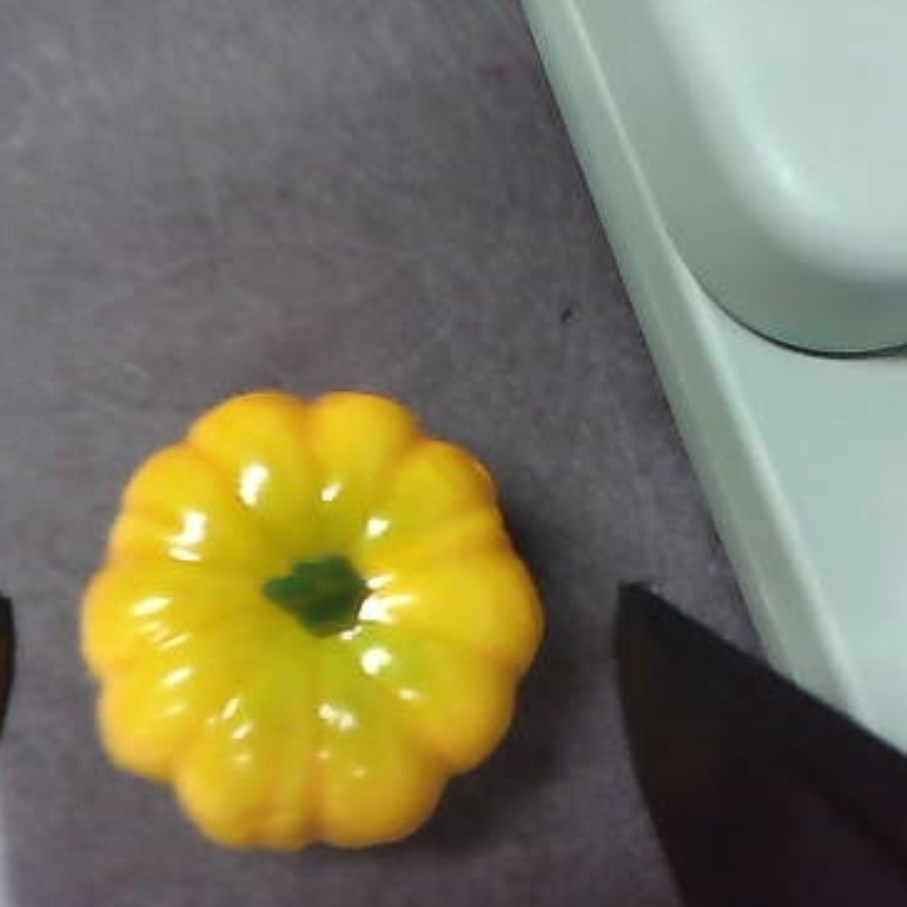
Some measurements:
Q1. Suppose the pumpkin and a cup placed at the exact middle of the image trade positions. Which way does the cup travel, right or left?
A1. Left.

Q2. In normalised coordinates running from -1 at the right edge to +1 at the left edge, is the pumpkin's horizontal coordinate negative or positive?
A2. Positive.

